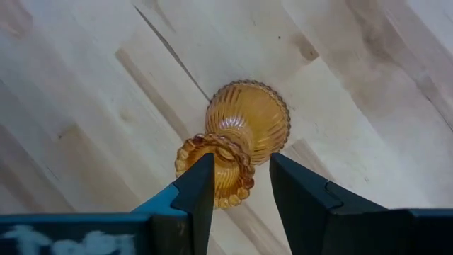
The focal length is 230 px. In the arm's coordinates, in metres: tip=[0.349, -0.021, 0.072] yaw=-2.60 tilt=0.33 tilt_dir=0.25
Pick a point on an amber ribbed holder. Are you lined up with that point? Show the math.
Amber ribbed holder: at (248, 112)
Spot straight below the gripper: (248, 166)
Gap right in the image ≈ -0.010 m
Gap up in the image ≈ 0.016 m
Image right, in the arm's axes = (cos(yaw), sin(yaw)) = (cos(-2.60), sin(-2.60)) = (-0.857, -0.516)
Image up, in the arm's axes = (-sin(yaw), cos(yaw)) = (0.516, -0.857)
Move = gap right × image right + gap up × image up = -0.010 × (-0.857, -0.516) + 0.016 × (0.516, -0.857) = (0.017, -0.009) m
Goal = tip + move = (0.349, -0.021) + (0.017, -0.009) = (0.366, -0.030) m
Length of the move = √(0.017² + (-0.009)²) = 0.019 m
Lined up (within 0.02 m)? 0.019 < 0.02, so yes
